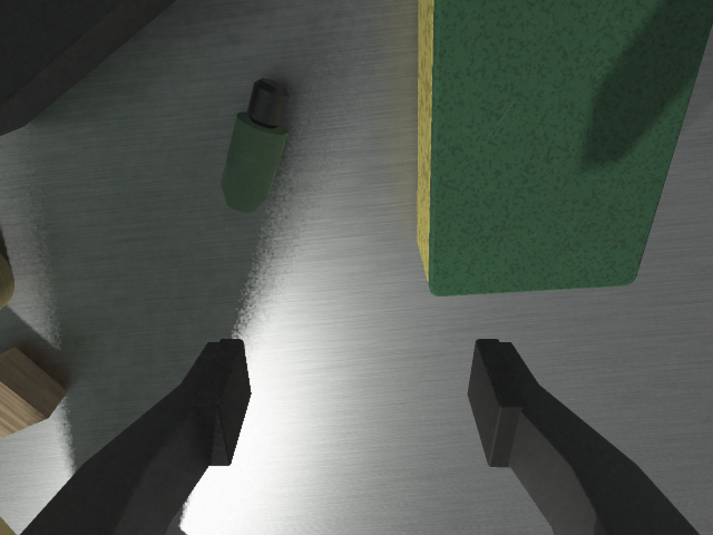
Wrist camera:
Prompt: By how much, and which way, is the plug off to the side of the gripper? (in mm)
Response: 35 millimeters left.

Prompt: By how much, and which way, is the point at (614, 372) off to the side of the gripper? (in mm)
Response: 133 millimeters right.

Prompt: By how much, and which way, is the block near (25, 392) off to the side of the gripper? (in mm)
Response: 161 millimeters left.

Prompt: By how much, and which way, is the sponge near (547, 136) off to the side of the gripper? (in mm)
Response: 55 millimeters right.

Prompt: By how much, and which way, is the point at (227, 143) off to the side of the gripper? (in mm)
Response: 50 millimeters left.

Prompt: By how much, and which way, is the point at (296, 220) off to the side of the gripper? (in mm)
Response: 26 millimeters left.

Prompt: How far is the block near (25, 392) beyond where the jaws currently end, along the gripper axis? (in mm)
Response: 56 millimeters.

Prompt: How much up or down, in gripper terms, separates the jaws' aim from the plug? (in mm)
Response: 54 millimeters up.

